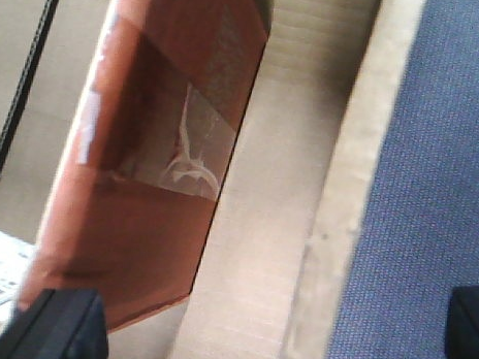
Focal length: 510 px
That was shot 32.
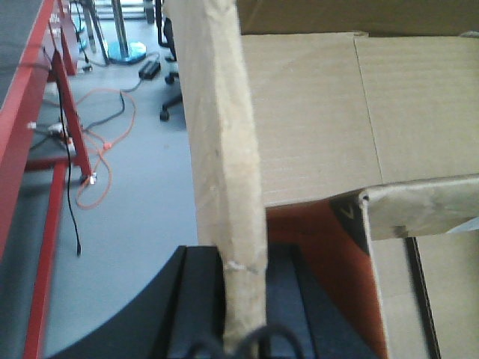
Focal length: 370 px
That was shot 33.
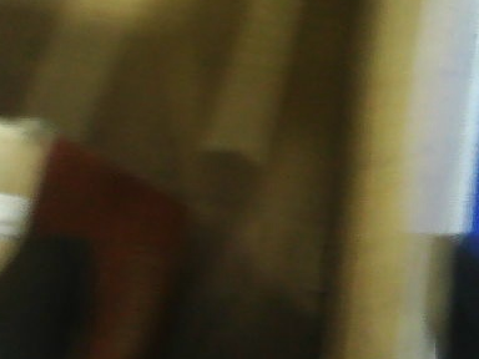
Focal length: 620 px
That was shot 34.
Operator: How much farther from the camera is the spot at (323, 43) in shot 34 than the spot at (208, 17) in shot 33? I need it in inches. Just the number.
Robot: 8.7
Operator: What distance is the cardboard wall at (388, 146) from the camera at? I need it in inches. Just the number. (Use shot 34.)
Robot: 5.1
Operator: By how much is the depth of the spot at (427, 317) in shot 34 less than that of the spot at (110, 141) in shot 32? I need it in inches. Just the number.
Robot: 0.9
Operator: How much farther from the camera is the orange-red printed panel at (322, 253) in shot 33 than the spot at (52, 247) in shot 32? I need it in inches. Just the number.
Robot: 2.3
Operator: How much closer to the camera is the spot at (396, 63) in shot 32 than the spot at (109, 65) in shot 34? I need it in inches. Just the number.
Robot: 9.7
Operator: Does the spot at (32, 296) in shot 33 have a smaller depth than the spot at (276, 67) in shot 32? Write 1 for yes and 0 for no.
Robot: 0
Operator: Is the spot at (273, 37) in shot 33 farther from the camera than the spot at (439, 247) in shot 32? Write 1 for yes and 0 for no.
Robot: 1
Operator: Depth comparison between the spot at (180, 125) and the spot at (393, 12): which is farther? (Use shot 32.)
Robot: spot at (180, 125)
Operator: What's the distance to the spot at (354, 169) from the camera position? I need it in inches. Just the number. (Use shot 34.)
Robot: 9.9
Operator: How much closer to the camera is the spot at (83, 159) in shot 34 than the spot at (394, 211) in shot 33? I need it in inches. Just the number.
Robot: 1.2
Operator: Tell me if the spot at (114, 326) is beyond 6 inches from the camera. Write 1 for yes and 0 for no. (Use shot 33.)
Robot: 0
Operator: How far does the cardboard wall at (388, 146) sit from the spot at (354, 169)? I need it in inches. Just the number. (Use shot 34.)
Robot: 4.9
